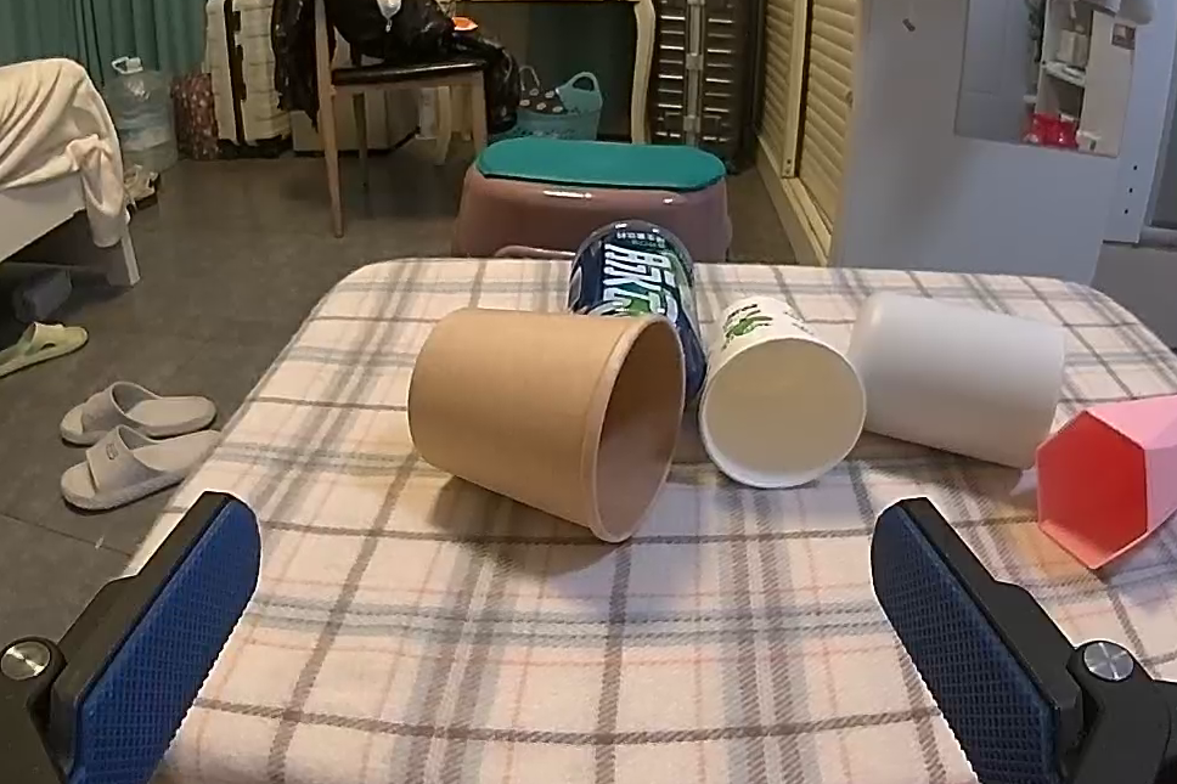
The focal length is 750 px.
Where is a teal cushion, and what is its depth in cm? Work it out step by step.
Pixel: (603, 164)
Opposite edges: (478, 158), (725, 170)
Span in pixels = sqrt((725 - 478)^2 + (170 - 158)^2) = 247 px
Physical span: about 31.2 cm
Depth = focal length * physical span / span in pixels = 750 * 31.2 / 247 = 94.7 cm
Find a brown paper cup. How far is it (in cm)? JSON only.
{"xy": [550, 418], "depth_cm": 25.9}
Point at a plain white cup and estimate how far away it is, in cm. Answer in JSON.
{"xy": [957, 382], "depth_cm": 30.1}
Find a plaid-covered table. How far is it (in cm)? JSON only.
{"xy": [592, 673], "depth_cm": 22.8}
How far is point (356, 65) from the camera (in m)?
1.916
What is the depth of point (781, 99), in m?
2.172
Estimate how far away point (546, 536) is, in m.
0.292
